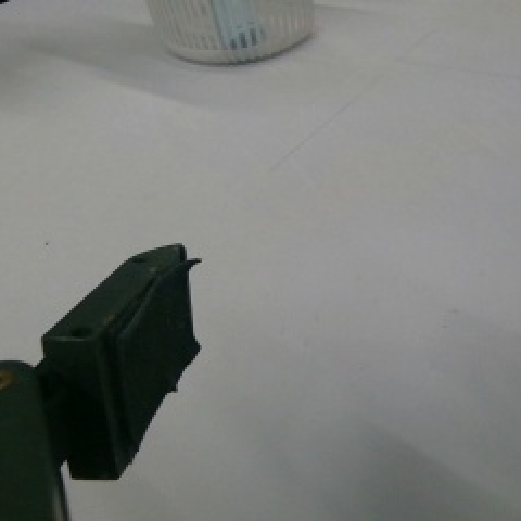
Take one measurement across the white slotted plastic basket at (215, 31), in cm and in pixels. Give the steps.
Actual size ≈ 10.8 cm
Edges: (159, 31), (309, 31)
Size in pixels = 309 - 159 = 150 px
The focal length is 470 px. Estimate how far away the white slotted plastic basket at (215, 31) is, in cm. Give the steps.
Distance = focal length * actual size / size in pixels = 470 * 10.8 / 150 = 33.8 cm
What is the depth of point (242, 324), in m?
0.171
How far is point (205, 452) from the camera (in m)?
0.139
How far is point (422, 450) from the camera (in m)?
0.132
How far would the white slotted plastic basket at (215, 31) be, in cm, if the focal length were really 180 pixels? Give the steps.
Distance = focal length * actual size / size in pixels = 180 * 10.8 / 150 = 13.0 cm
